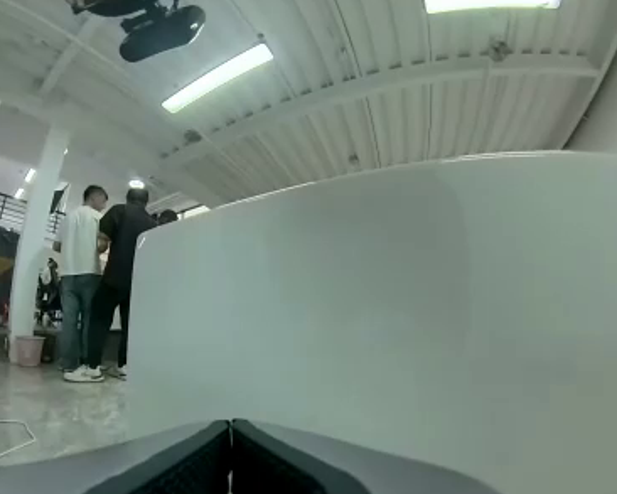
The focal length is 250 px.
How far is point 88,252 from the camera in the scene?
1.56 m

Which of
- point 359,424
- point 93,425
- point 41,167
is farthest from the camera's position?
point 41,167

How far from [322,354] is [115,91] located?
3454mm

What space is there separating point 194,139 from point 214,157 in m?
0.95

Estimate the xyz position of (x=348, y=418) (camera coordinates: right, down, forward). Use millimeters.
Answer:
(44, 151, 204)

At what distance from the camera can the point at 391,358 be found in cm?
21.3

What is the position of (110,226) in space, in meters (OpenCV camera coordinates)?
(-1.459, -0.218, 1.554)

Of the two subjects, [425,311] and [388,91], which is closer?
[425,311]

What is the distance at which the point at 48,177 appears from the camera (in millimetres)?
1787

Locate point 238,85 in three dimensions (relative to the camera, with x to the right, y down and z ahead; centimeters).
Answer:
(-65.3, -180.0, 258.6)

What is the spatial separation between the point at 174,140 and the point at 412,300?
12.591 feet

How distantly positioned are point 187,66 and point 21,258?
2564 mm

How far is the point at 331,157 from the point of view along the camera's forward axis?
3.99 metres

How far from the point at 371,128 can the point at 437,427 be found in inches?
146.85

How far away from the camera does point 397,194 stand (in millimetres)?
254

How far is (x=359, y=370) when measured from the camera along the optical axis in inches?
8.49

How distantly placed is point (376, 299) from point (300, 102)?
3080 millimetres

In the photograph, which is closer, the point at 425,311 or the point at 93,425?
the point at 425,311

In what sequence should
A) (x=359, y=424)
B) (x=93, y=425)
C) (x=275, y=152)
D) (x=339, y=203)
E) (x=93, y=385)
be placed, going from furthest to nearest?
1. (x=275, y=152)
2. (x=93, y=385)
3. (x=93, y=425)
4. (x=339, y=203)
5. (x=359, y=424)

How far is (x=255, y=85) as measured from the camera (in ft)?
8.61

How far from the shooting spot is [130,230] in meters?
1.63

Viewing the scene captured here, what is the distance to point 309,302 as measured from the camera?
0.24m

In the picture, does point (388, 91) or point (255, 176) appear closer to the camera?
point (388, 91)
